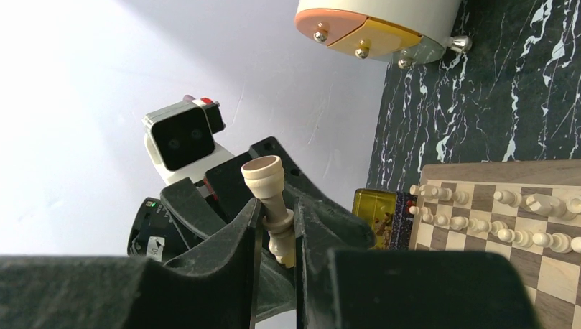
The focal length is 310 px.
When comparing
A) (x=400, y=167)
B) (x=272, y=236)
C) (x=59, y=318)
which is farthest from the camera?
(x=400, y=167)

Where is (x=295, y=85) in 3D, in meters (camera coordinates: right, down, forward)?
(0.012, -0.189, 0.752)

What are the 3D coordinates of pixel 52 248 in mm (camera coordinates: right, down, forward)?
(-507, 178, 660)

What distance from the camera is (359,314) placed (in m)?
0.03

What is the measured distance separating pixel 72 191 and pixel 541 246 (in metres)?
0.79

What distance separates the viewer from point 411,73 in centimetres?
61.6

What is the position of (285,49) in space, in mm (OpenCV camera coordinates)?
(-12, -274, 749)

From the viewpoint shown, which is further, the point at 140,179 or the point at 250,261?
the point at 140,179

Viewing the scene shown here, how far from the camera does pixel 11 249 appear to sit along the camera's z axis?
64.7cm

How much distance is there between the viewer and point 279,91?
29.39 inches

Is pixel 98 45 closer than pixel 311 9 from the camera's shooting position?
No

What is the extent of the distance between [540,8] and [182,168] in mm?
421

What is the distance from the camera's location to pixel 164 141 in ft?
0.75

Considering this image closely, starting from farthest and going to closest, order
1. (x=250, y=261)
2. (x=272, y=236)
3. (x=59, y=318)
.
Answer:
(x=272, y=236)
(x=250, y=261)
(x=59, y=318)

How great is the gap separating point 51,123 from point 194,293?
2.584 feet

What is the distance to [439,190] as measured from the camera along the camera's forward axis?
0.39 meters

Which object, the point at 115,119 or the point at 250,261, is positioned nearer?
the point at 250,261

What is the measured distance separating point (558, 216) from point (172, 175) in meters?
0.32

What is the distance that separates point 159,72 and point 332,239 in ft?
2.37

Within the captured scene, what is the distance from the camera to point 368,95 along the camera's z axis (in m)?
0.78

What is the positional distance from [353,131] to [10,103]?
74.1cm

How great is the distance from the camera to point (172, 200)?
20.0 cm

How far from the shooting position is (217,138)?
2.382 feet
